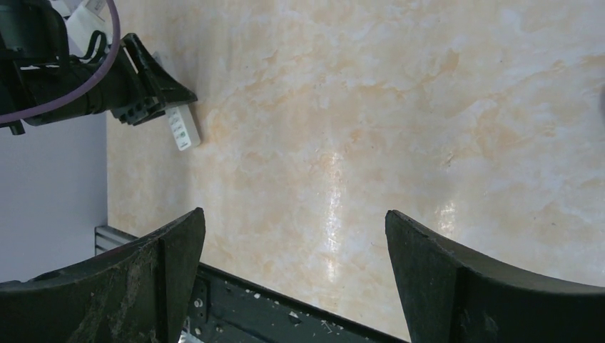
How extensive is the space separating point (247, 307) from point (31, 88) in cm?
36.2

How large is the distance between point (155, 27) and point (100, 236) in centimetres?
47.7

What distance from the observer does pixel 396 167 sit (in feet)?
1.025

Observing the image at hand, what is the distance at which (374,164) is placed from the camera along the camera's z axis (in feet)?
1.067

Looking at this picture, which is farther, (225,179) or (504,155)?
(225,179)

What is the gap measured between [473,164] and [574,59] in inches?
4.10

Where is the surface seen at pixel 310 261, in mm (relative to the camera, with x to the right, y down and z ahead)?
(10, 107, 377)

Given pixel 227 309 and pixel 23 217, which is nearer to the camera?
pixel 227 309

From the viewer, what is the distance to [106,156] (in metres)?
0.664

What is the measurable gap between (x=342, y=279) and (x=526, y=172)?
211mm

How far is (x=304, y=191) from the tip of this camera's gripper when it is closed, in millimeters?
228

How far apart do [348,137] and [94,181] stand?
63.8 centimetres

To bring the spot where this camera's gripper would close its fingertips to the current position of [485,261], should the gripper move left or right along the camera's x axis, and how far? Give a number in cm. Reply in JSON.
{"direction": "right", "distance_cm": 5.7}

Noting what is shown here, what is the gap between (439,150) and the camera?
0.288 m

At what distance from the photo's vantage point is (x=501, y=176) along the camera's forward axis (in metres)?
0.261

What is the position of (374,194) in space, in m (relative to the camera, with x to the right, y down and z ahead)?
(0.076, 0.022, 0.327)

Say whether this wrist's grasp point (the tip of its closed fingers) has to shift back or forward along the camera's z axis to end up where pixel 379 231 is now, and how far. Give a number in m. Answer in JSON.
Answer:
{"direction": "forward", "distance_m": 0.176}

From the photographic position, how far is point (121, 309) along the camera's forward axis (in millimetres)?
79

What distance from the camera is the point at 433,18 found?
0.286 metres

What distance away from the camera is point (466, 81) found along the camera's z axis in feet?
0.894

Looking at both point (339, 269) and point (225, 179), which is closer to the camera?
point (339, 269)

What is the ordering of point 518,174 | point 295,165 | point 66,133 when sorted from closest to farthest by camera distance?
point 518,174
point 295,165
point 66,133

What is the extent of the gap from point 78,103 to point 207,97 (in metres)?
0.171

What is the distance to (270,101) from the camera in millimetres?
401

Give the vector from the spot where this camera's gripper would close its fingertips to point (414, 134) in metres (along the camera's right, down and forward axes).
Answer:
(0.113, -0.058, 0.152)

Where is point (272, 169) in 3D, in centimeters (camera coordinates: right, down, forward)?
(-3.9, -0.5, 40.4)

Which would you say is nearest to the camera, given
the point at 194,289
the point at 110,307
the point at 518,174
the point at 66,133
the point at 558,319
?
the point at 558,319
